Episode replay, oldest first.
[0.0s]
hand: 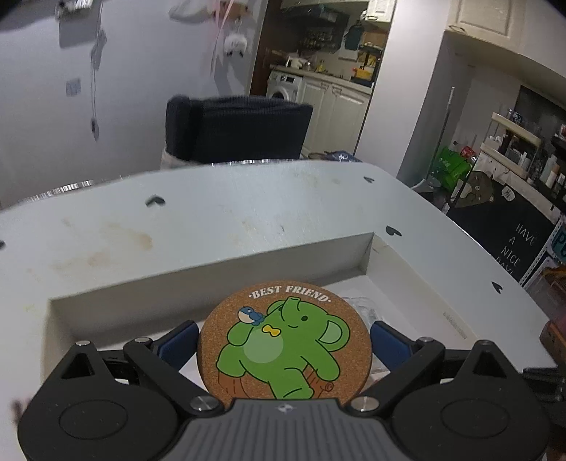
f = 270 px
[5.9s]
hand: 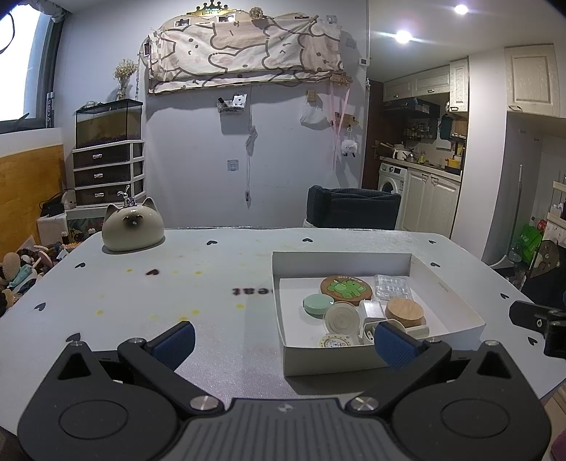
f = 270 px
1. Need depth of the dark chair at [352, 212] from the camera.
That's 38.7 in.
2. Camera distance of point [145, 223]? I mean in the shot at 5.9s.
Looks like 24.6 in.
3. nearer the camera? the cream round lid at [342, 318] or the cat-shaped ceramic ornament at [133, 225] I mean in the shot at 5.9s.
The cream round lid, I think.
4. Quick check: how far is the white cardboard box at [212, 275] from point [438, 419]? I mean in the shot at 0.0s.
7.4 in
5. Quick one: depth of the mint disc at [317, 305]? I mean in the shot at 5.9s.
The mint disc at [317, 305] sits about 16.5 in away.
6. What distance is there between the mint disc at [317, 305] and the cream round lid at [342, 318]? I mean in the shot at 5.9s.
Just about 2.5 in.
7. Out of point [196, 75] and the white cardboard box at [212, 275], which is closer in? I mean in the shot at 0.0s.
The white cardboard box at [212, 275] is in front.
